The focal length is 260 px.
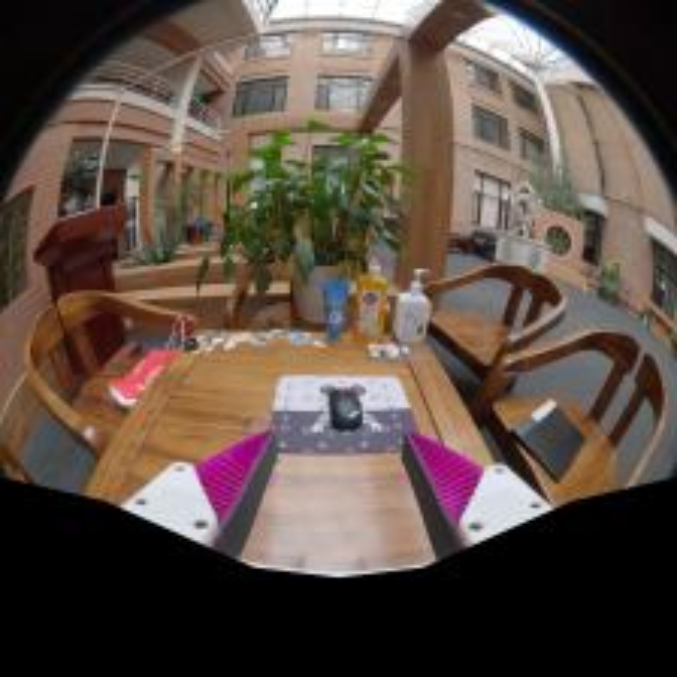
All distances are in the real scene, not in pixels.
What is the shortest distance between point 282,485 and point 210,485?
0.279 m

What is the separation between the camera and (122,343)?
1.441m

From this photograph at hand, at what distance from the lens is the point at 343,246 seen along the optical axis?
1.066 meters

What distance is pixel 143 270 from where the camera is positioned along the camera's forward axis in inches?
76.96

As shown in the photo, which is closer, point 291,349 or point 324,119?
point 291,349

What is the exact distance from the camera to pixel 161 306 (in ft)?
5.502

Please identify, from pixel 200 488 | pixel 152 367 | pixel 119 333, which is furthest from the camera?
pixel 119 333

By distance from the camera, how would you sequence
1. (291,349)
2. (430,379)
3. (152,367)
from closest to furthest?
(430,379)
(291,349)
(152,367)

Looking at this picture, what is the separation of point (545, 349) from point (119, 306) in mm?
1620

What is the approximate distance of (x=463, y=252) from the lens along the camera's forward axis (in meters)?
5.741

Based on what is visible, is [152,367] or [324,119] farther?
[324,119]

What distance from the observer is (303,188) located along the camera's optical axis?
0.918m

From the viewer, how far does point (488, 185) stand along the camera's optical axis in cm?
564.3

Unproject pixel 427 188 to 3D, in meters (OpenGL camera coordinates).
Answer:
(0.578, 0.970, -1.458)

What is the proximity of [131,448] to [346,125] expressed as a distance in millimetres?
5151

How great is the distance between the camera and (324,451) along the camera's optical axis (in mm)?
383

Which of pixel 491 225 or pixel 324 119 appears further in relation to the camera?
pixel 491 225

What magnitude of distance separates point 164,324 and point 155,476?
2.353 feet

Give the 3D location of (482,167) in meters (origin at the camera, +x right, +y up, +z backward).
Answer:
(4.015, 4.769, -5.404)

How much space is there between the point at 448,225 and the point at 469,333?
0.842 m

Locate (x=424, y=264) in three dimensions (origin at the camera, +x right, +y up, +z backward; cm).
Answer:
(58.7, 50.2, -170.1)

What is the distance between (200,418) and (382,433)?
32.6 cm

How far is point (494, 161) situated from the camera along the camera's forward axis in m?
5.260
